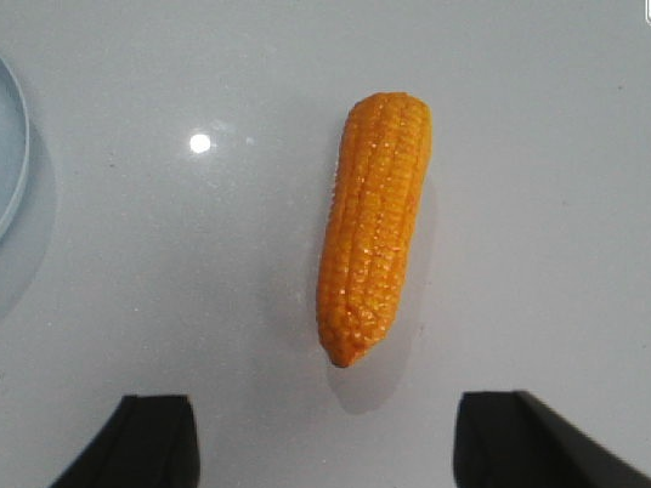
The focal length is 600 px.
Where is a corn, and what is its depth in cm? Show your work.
Position in the image: (386, 132)
Edges: (341, 365), (397, 93)
Span in pixels = √((397 − 341)² + (365 − 93)²) = 278 px
Real span ≈ 13.2 cm
Distance from the camera = focal length × real span ÷ span in pixels = 600 × 13.2 ÷ 278 = 28.5 cm
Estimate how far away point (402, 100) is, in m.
0.288
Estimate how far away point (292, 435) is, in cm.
27.7
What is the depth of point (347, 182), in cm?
27.7
